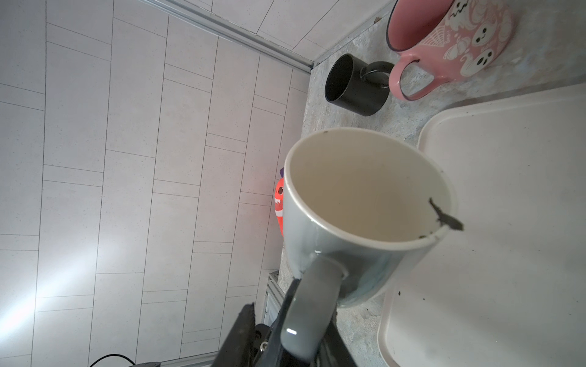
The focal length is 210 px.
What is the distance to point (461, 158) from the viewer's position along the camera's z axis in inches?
11.20

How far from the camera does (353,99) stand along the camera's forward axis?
39.7 centimetres

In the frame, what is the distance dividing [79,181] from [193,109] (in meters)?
0.355

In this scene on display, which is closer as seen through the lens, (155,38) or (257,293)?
(155,38)

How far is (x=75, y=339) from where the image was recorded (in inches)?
23.97

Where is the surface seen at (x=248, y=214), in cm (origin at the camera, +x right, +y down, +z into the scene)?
(-13.0, 6.8, 75.2)

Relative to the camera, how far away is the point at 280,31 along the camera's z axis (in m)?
0.606

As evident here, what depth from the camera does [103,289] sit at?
2.022 ft

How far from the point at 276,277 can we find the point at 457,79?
28.02 inches

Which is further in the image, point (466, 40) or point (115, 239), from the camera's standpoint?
point (115, 239)

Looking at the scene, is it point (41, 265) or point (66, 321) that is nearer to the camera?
point (41, 265)

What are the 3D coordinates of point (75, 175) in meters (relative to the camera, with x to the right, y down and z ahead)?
(-0.563, -0.050, 0.553)

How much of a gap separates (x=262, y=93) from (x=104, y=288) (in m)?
0.756

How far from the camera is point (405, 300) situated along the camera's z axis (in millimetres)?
333

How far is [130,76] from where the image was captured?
0.568 m

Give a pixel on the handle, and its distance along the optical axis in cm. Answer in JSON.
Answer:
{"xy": [309, 305], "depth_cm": 6.6}

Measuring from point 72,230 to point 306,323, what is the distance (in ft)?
2.562

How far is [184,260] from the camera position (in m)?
0.692
